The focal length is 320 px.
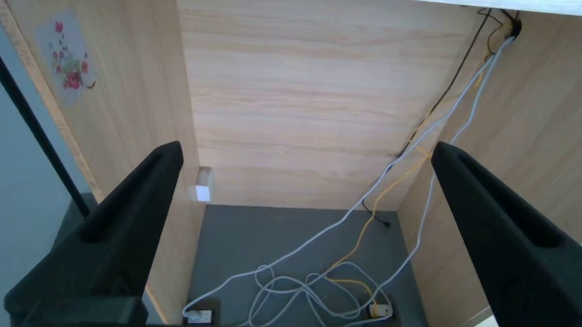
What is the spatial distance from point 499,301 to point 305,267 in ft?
3.335

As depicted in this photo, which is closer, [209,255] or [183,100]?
[183,100]

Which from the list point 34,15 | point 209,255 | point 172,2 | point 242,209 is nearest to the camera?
point 34,15

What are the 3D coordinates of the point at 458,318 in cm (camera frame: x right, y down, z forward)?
(44.1, 40.9, 88.1)

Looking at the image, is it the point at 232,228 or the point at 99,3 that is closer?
the point at 99,3

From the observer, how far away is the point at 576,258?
81 millimetres

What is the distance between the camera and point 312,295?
1.013m

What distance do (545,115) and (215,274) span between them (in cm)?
92.7

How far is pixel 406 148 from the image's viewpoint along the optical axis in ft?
3.337

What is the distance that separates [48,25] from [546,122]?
2.627ft

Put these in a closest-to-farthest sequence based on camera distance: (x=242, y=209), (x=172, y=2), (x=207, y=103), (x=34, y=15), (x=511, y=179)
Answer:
(x=34, y=15)
(x=172, y=2)
(x=511, y=179)
(x=207, y=103)
(x=242, y=209)

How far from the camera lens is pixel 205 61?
0.783 meters

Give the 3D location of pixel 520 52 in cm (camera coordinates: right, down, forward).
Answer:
(49.1, -23.7, 72.3)

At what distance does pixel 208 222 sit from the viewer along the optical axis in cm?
113.0

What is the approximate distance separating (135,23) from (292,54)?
0.380 meters

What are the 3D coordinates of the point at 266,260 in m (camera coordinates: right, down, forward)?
(-0.079, 0.315, 1.069)

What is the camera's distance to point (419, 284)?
42.00 inches

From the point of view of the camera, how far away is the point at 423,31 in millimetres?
764

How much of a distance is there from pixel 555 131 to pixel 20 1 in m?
0.809

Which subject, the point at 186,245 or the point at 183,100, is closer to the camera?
the point at 183,100

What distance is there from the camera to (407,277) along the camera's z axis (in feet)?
3.565

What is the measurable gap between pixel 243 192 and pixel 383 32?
65.5cm

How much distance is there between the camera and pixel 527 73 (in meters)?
0.703
